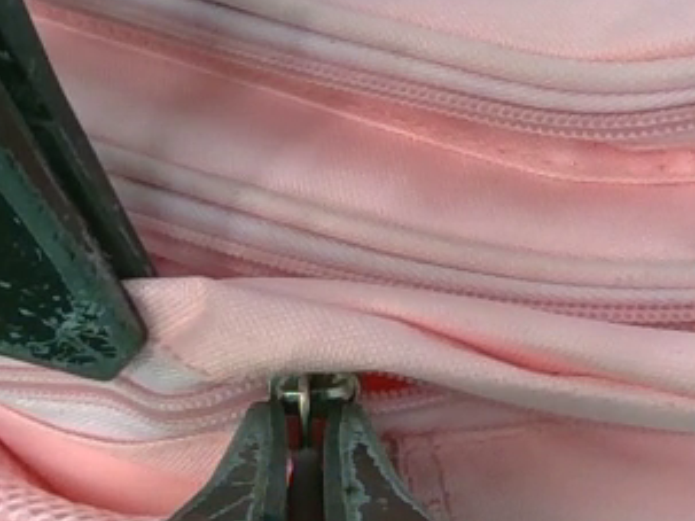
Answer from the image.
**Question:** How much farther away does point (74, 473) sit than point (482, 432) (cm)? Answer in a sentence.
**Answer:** The difference in camera distance, point (74, 473) minus point (482, 432), is 2.7 cm.

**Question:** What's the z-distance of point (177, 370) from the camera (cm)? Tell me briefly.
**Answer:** Point (177, 370) sits 14.7 cm from the camera.

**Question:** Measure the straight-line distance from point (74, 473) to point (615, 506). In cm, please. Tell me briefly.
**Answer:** The 3D distance between point (74, 473) and point (615, 506) comes to 9.2 cm.

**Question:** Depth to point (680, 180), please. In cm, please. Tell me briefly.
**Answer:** The camera depth at point (680, 180) is 14.5 cm.

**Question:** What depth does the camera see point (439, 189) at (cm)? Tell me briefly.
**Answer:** Measured from the camera, point (439, 189) is 15.3 cm away.

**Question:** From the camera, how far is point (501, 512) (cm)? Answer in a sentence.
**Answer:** From where the picture was taken, point (501, 512) is about 14.9 cm away.

